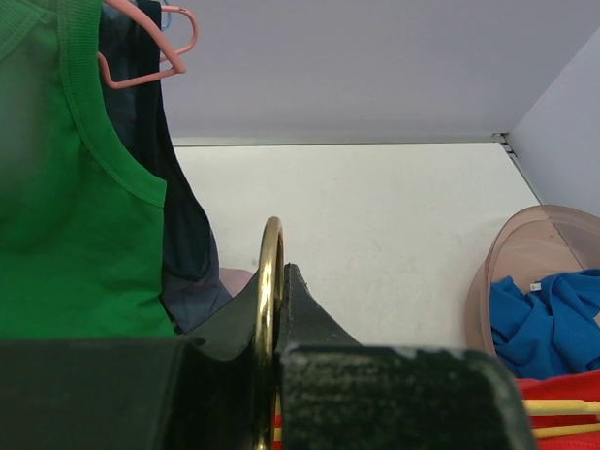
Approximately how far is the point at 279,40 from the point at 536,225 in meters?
0.54

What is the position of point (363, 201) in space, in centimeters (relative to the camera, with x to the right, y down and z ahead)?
(12.0, -4.5, 73.1)

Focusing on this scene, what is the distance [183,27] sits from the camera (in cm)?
58.6

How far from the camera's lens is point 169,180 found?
383mm

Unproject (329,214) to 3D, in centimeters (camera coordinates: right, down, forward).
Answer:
(5.3, -1.8, 69.7)

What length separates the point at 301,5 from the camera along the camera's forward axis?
588 millimetres

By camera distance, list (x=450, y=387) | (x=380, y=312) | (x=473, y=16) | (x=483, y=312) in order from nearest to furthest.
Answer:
1. (x=450, y=387)
2. (x=483, y=312)
3. (x=380, y=312)
4. (x=473, y=16)

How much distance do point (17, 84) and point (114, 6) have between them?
0.08 m

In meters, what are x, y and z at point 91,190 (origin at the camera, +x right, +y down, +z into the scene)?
(-0.170, -0.028, 0.307)

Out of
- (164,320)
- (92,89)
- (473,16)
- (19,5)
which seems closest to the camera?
(19,5)

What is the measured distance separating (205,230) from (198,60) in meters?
0.36

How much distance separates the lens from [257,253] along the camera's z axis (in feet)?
2.05

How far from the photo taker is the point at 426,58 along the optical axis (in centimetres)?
72.1

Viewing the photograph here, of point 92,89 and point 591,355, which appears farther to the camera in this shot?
point 591,355

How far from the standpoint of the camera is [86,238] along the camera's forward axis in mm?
338

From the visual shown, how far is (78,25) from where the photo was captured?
222 mm

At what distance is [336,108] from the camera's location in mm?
784

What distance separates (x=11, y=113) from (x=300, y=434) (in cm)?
28.2

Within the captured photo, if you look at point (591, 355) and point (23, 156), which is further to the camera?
point (591, 355)

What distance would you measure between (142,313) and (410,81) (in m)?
0.65

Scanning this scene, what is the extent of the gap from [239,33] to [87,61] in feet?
1.39

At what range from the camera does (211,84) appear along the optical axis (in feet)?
2.24

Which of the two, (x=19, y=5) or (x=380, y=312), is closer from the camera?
(x=19, y=5)
